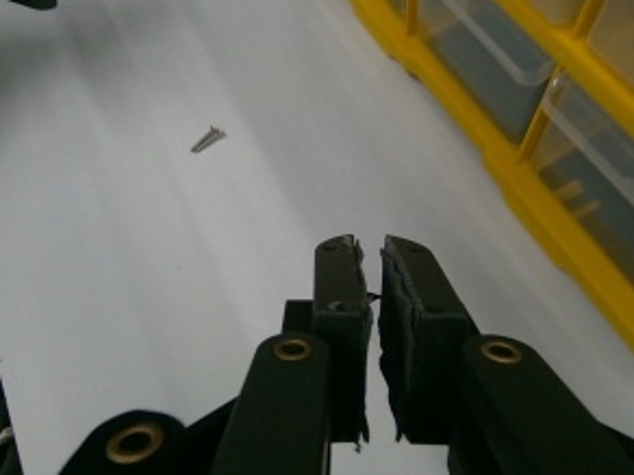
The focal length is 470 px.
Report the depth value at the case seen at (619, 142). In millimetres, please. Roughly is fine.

187mm

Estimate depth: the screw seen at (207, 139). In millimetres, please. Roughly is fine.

351mm

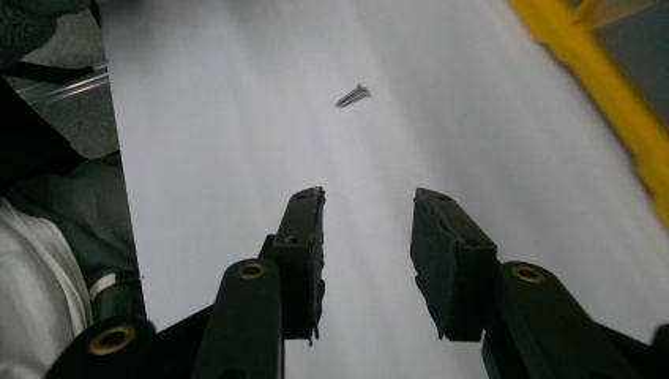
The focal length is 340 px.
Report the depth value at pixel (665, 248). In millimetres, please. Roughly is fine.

211mm

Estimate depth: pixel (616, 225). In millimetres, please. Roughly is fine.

218mm

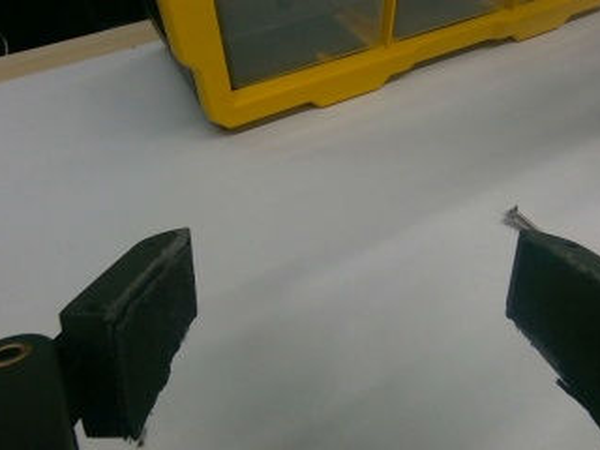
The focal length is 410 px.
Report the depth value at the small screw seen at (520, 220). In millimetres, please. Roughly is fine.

221mm

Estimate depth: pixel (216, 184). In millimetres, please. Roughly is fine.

252mm

